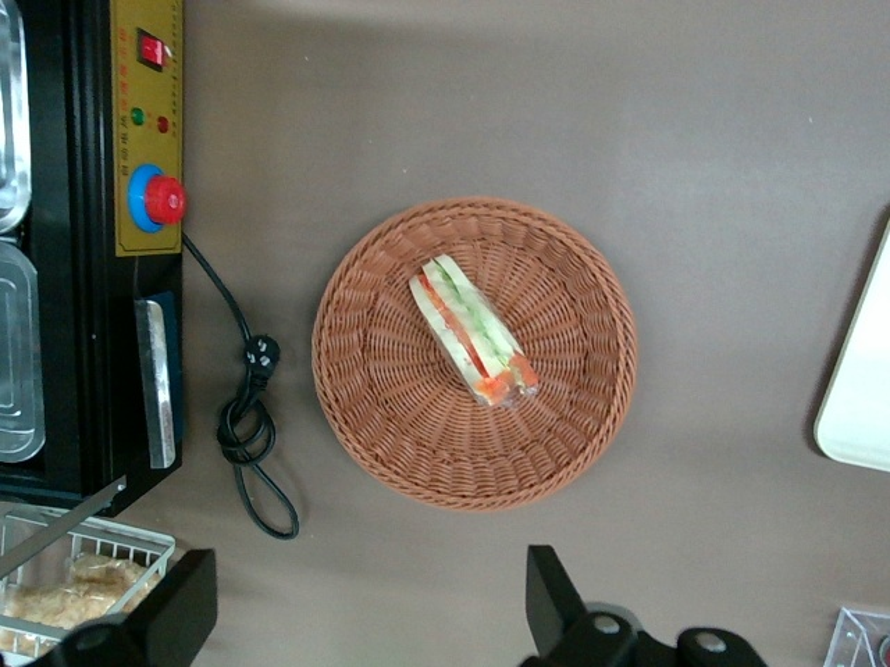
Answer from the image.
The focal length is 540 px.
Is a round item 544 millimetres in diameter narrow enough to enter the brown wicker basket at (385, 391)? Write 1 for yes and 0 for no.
0

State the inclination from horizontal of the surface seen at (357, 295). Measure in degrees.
58 deg

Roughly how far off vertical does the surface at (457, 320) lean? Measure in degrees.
42 deg

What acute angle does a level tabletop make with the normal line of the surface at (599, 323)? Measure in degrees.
31 deg

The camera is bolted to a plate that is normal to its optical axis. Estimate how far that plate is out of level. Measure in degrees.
11 deg

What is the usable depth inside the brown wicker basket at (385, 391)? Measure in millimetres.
41 millimetres

